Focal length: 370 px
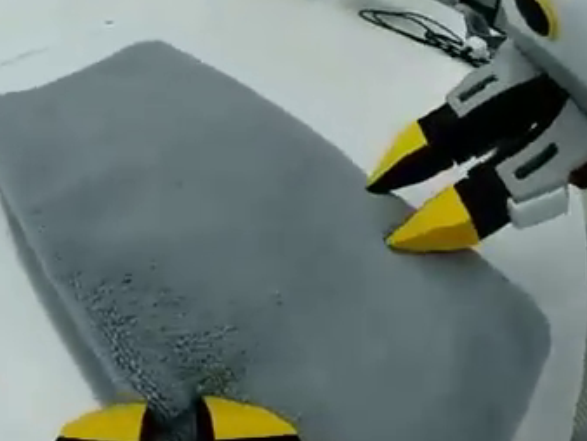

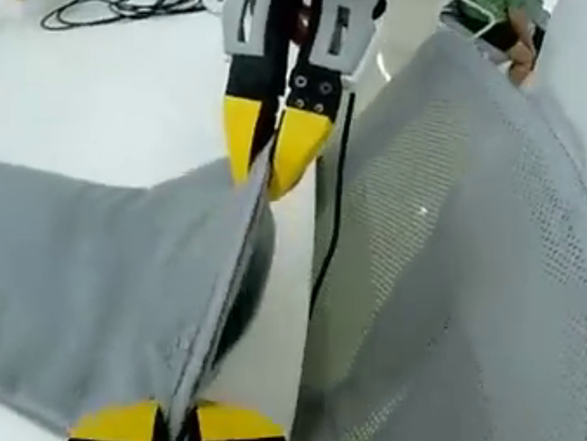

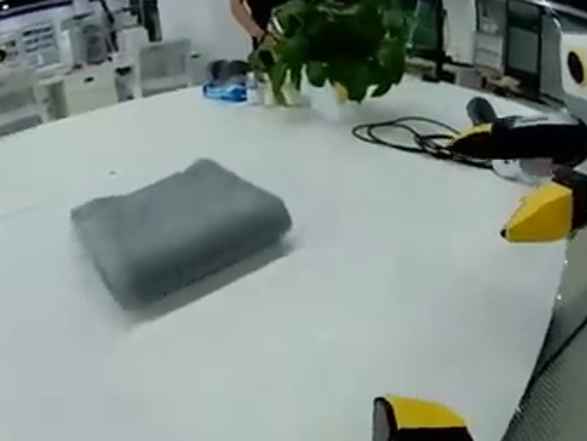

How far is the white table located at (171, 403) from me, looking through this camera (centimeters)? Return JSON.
{"estimate_cm": 20.6}
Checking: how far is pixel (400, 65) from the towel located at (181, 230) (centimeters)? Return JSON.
{"estimate_cm": 61.3}
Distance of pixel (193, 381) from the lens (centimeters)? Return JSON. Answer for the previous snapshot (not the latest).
{"estimate_cm": 10.6}
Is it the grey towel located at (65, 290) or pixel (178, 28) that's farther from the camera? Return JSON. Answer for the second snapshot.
{"estimate": "pixel (178, 28)"}
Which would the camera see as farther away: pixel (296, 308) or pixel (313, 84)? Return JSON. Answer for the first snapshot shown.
{"estimate": "pixel (313, 84)"}
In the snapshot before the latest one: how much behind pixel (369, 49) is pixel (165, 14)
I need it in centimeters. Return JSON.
{"estimate_cm": 37.1}
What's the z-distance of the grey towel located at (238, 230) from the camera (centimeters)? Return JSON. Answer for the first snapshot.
{"estimate_cm": 16.3}
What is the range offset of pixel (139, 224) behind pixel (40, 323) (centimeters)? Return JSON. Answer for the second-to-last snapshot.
{"estimate_cm": 6.1}
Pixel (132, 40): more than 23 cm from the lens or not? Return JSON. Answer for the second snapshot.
{"estimate": true}
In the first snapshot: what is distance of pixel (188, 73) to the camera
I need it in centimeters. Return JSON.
{"estimate_cm": 25.6}
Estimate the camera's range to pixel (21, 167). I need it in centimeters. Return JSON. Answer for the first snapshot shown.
{"estimate_cm": 15.6}
